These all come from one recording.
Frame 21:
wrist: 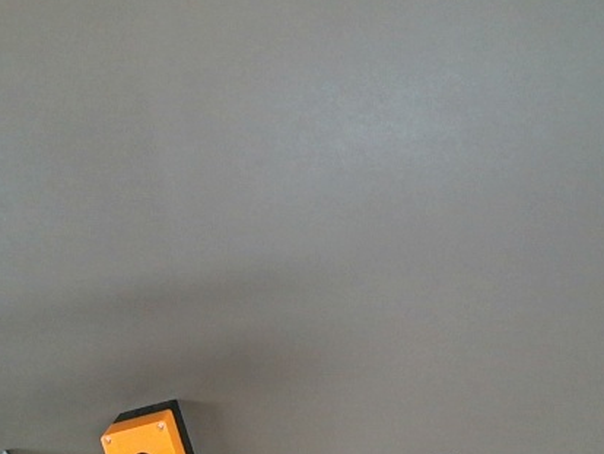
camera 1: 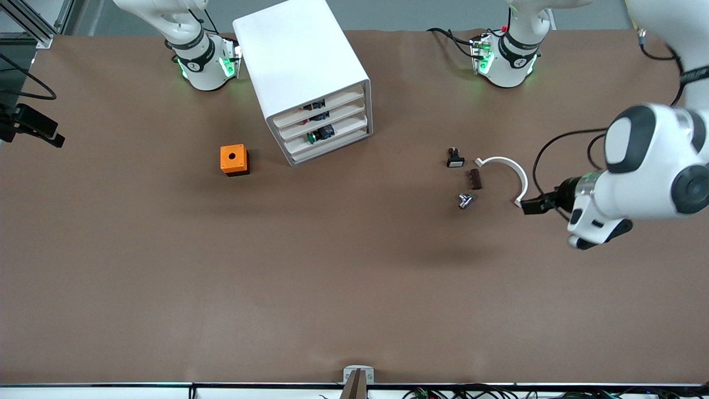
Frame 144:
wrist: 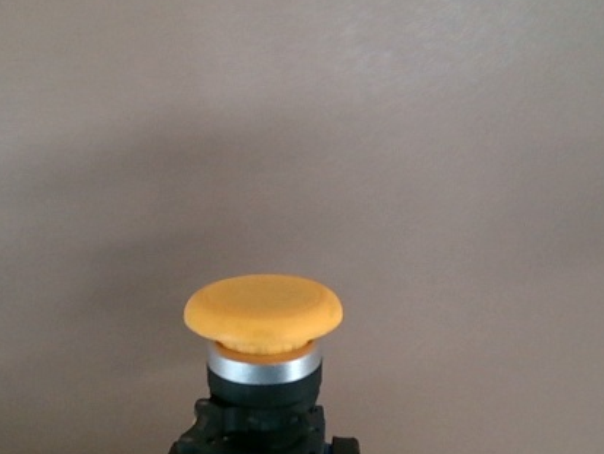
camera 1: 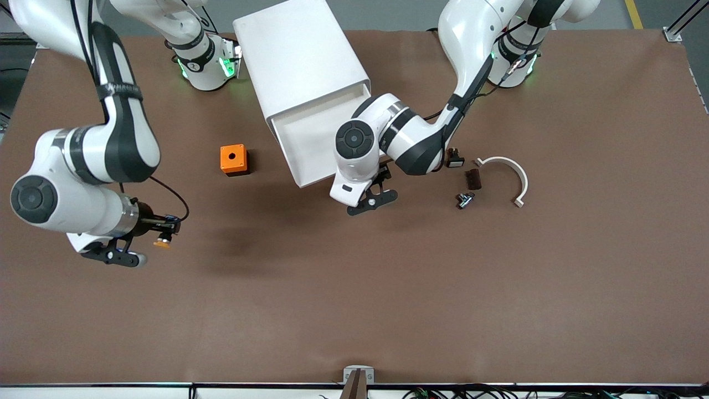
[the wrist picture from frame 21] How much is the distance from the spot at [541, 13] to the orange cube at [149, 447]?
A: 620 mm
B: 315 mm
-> A
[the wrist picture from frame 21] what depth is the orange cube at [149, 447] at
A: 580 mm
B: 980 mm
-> A
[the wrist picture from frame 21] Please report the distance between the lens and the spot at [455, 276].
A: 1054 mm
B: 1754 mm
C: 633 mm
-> C
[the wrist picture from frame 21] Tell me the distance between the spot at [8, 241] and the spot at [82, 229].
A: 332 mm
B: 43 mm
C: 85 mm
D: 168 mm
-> C
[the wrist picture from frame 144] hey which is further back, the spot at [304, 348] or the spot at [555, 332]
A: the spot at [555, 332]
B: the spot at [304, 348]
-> A
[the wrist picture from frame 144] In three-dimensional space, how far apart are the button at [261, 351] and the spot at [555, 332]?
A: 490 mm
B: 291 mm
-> B
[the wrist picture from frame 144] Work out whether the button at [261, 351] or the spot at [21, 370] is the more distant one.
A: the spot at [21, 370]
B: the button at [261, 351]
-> A
